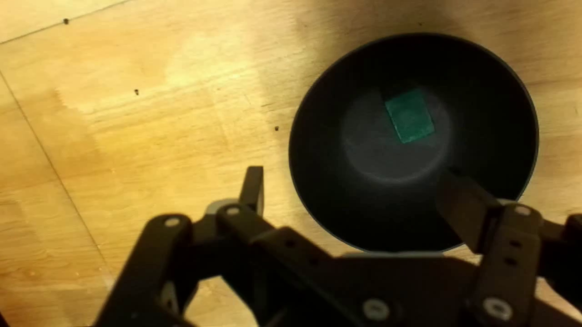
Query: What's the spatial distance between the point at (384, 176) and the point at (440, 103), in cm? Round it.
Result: 8 centimeters.
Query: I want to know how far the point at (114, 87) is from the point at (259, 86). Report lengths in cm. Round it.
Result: 15 centimeters.
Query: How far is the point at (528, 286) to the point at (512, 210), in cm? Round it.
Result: 5 centimeters.
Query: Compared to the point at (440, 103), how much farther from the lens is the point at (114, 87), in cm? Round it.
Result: 5 centimeters.
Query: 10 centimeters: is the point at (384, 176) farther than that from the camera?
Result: Yes.
